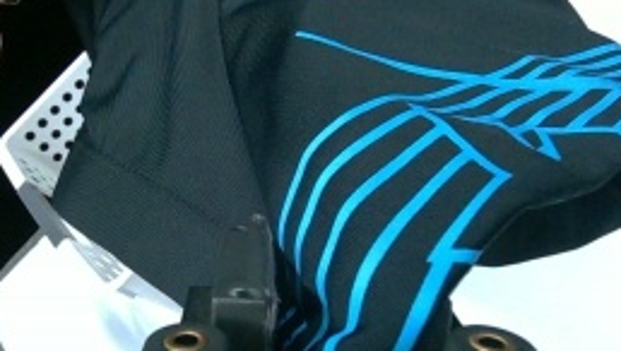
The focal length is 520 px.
Need depth of the blue-striped fabric at (417, 171) from the camera. Reply in plain English.
Around 0.098 m.
From where the camera is, is the spot at (239, 8) the more distant one compared to the spot at (37, 217)? Return a boolean.
False
In this picture, how far from the camera is the spot at (554, 75)? Reply in plain English.
Looks like 0.124 m.
Calculate the distance from the blue-striped fabric at (417, 171) to the spot at (617, 236). Reply in plain English.
Straight line: 0.248 m.
Where along the depth axis is the spot at (160, 82), counting from the camera? Reply in plain English.
0.165 m from the camera.
